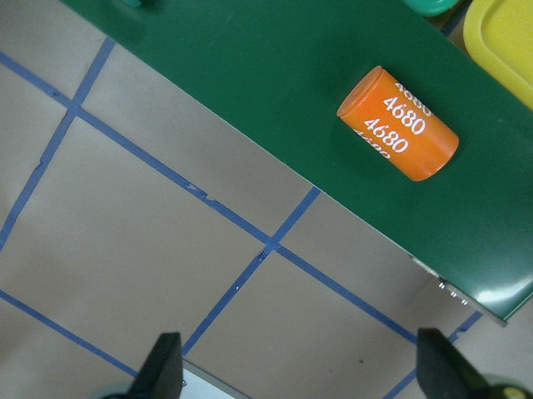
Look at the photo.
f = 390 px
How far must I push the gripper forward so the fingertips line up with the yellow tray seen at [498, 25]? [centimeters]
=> 20.6 cm
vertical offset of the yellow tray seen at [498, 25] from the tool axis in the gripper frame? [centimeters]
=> Up by 19.2 cm
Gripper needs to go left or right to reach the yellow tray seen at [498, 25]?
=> Right
